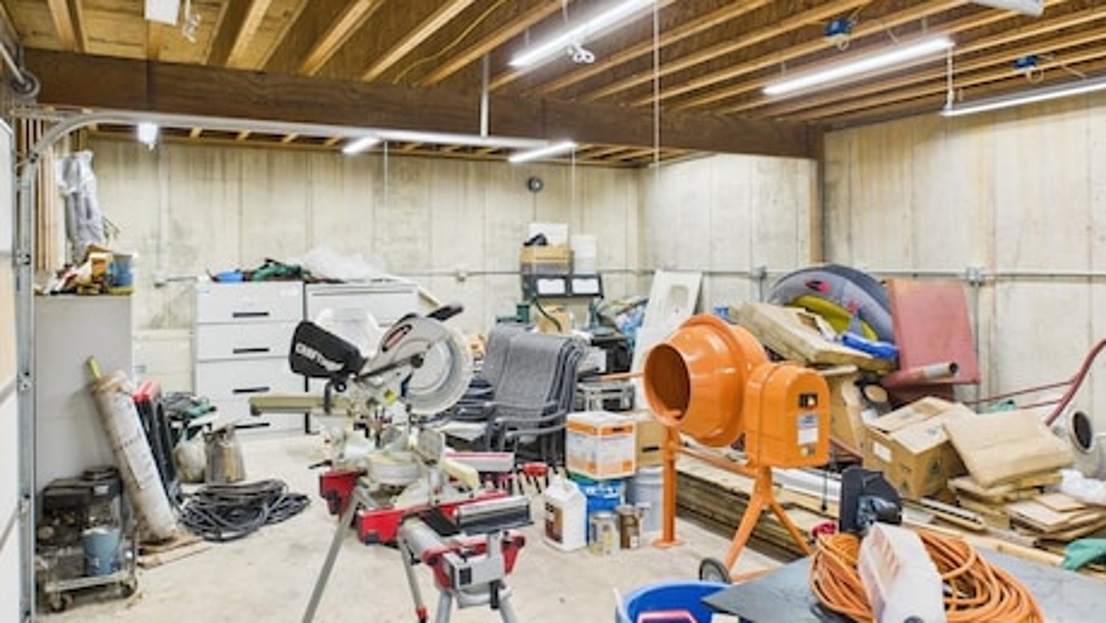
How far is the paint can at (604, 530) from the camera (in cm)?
418.4
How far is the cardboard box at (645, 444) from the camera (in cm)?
462.9
